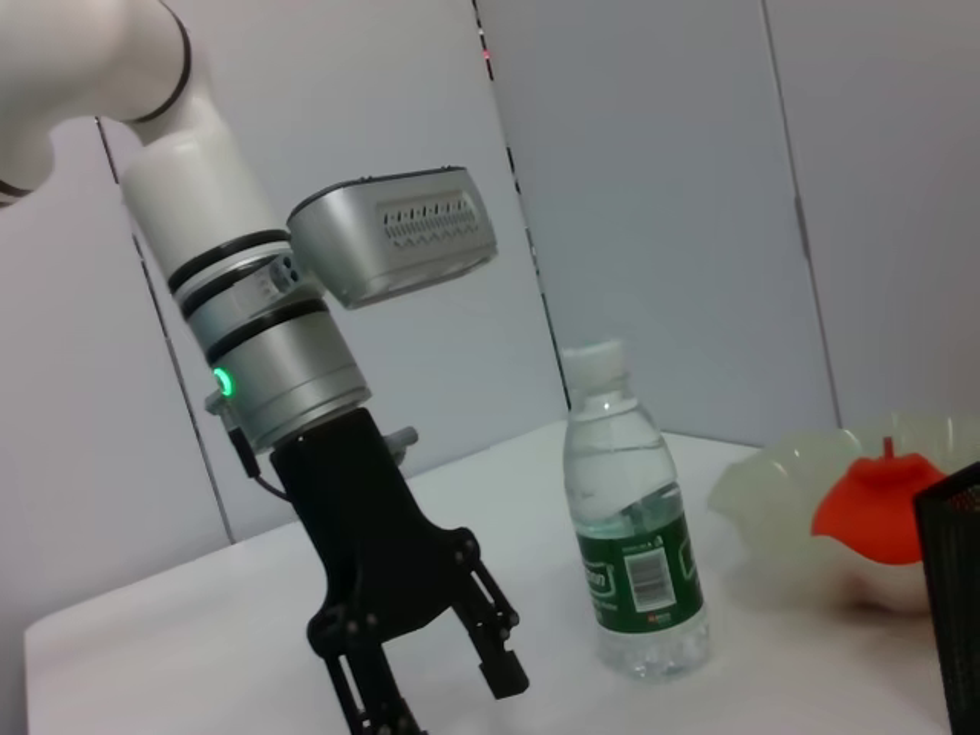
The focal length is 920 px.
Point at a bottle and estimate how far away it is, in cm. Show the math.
Pixel: (620, 473)
Edge pixels: (593, 346), (662, 679)
Span in pixels = √((662 - 593)² + (679 - 346)²) = 340 px
Real span ≈ 17.8 cm
Depth = focal length × real span / span in pixels = 920 × 17.8 / 340 = 48.2 cm
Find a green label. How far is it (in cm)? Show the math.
Pixel: (645, 585)
Edge pixels: (590, 589), (696, 567)
Span in pixels = √((696 - 590)² + (589 - 567)²) = 108 px
Real span ≈ 5.7 cm
Depth = focal length × real span / span in pixels = 920 × 5.7 / 108 = 48.6 cm
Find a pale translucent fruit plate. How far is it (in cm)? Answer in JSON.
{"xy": [770, 493], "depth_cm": 60.9}
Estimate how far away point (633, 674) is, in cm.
49.6
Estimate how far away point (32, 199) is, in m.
0.84
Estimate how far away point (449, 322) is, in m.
1.01
